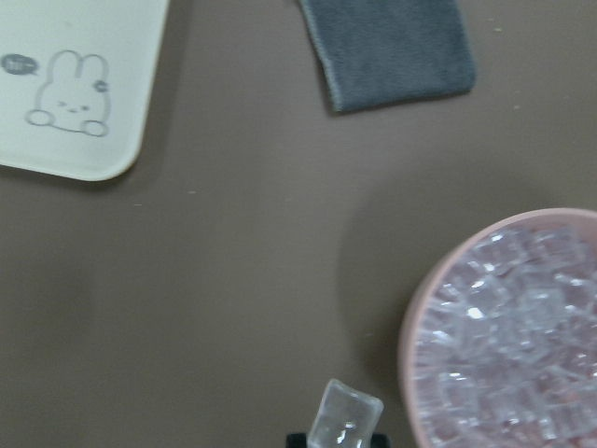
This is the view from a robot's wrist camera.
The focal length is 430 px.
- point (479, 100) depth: 36.0 cm.
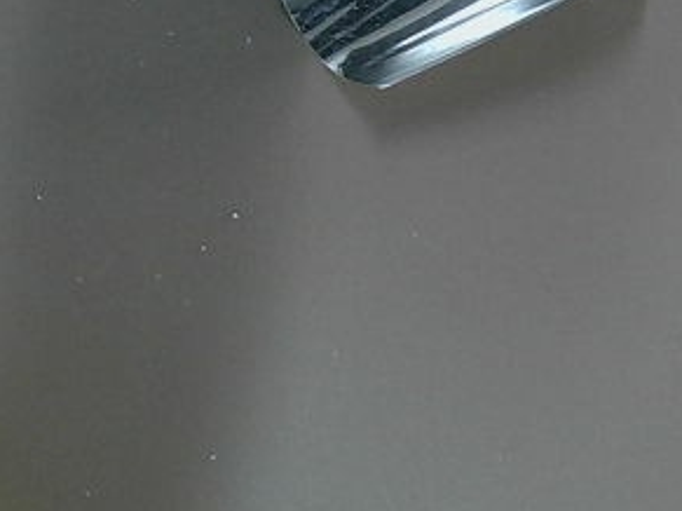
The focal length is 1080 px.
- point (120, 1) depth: 40.2 cm.
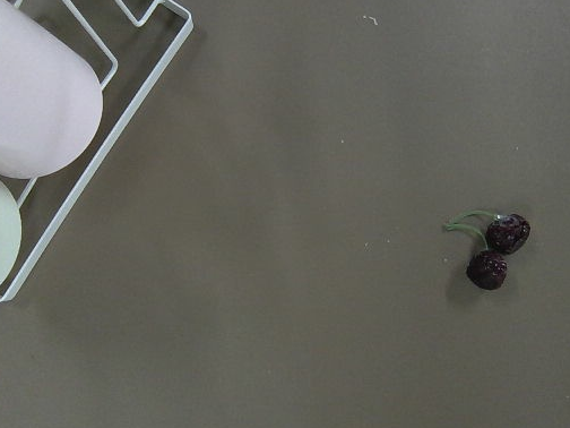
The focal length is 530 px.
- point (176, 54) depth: 36.5 cm.
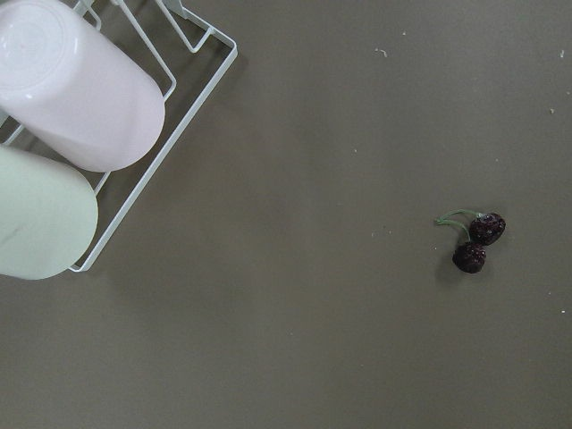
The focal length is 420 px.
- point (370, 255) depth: 35.3 cm.
